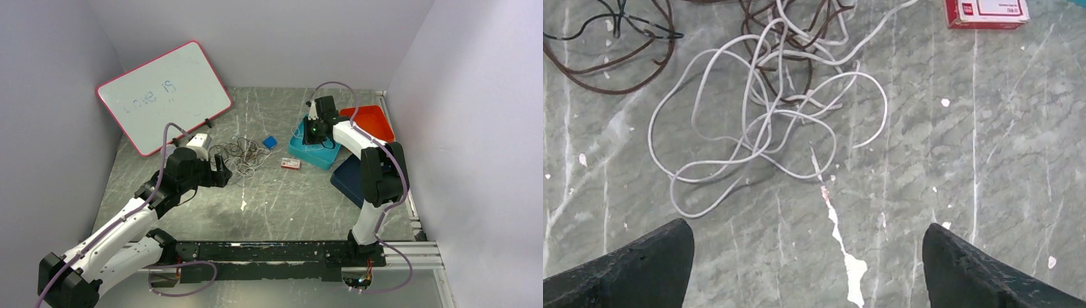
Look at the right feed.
<question>Depth reading at the surface at (588, 132)?</question>
<answer>About 263mm.</answer>
<question>Depth reading at the surface at (603, 116)?</question>
<answer>About 267mm.</answer>
<question>Depth reading at the surface at (696, 18)?</question>
<answer>About 293mm.</answer>
<question>Depth reading at the surface at (1032, 125)?</question>
<answer>About 372mm.</answer>
